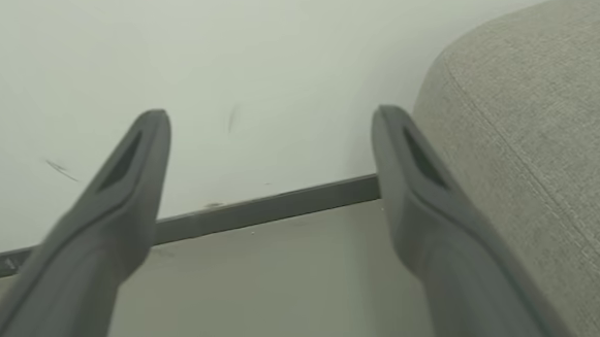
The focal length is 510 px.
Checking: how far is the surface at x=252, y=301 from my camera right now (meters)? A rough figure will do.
0.71 meters from the camera.
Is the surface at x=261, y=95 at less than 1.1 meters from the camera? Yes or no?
Yes
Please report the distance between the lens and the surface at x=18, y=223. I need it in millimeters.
The camera is 786 millimeters from the surface at x=18, y=223.
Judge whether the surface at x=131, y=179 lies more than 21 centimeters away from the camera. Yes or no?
No
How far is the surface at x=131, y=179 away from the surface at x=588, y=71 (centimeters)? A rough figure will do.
Around 32 centimeters, point to point.
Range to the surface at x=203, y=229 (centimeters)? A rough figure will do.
83 centimeters from the camera.
